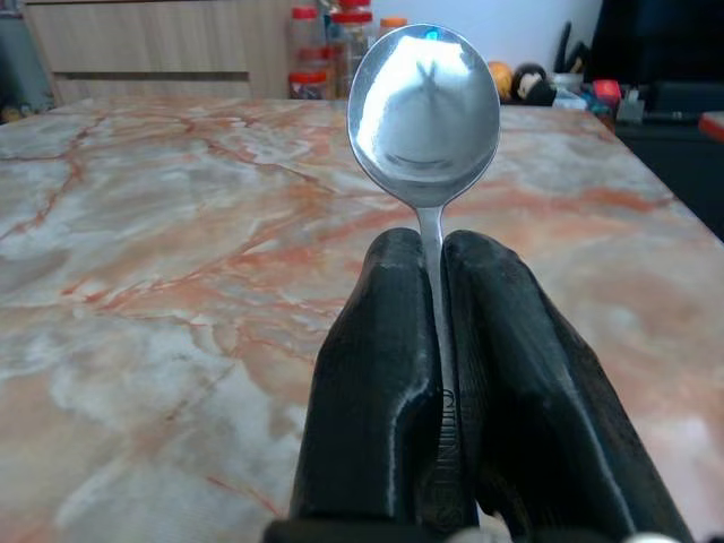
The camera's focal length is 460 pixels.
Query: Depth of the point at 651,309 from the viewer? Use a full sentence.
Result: Relative to the camera, the point at 651,309 sits at a depth of 27.8 centimetres.
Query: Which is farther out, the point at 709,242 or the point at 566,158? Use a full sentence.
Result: Between the point at 709,242 and the point at 566,158, the more distant from the lens is the point at 566,158.
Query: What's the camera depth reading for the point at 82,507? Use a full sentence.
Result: In this image, the depth of the point at 82,507 is roughly 17.8 centimetres.
